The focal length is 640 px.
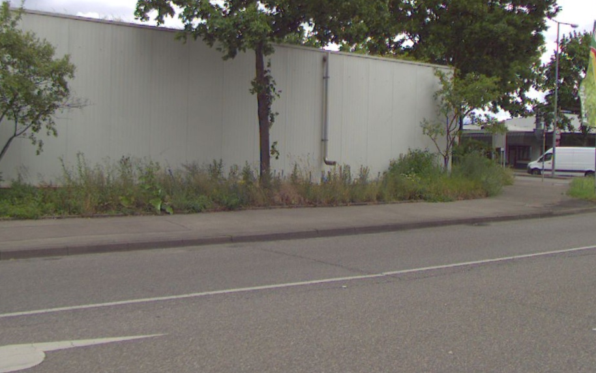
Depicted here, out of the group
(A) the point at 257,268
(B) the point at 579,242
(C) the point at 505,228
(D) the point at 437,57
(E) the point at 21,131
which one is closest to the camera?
(A) the point at 257,268

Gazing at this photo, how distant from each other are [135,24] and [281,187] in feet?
19.0

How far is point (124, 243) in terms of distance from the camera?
10296mm

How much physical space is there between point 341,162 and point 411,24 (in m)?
8.93

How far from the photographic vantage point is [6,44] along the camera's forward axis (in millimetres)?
12586

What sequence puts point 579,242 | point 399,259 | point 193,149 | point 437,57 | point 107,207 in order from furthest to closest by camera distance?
point 437,57
point 193,149
point 107,207
point 579,242
point 399,259

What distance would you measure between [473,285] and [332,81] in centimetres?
1401

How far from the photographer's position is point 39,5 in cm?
1526

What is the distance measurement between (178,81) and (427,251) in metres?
9.70

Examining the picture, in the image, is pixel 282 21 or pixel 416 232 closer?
pixel 416 232

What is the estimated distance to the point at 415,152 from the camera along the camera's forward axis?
2297 centimetres

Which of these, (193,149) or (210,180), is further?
(193,149)

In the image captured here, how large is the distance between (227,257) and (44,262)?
2594 millimetres

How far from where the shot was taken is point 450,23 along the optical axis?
24.9 metres

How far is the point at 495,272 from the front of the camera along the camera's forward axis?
8893mm

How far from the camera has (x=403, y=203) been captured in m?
17.2

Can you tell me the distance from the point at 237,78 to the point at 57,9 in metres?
5.57

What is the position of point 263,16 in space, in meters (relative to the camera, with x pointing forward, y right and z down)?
(13.95, -0.78, -3.58)

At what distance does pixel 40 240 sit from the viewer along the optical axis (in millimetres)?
9757

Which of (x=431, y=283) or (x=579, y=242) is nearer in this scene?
(x=431, y=283)

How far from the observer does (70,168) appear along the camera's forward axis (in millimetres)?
16022

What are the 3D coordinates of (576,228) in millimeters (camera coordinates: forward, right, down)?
(14356, 5885, 854)

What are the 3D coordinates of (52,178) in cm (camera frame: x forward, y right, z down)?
(1579, -624, -20)
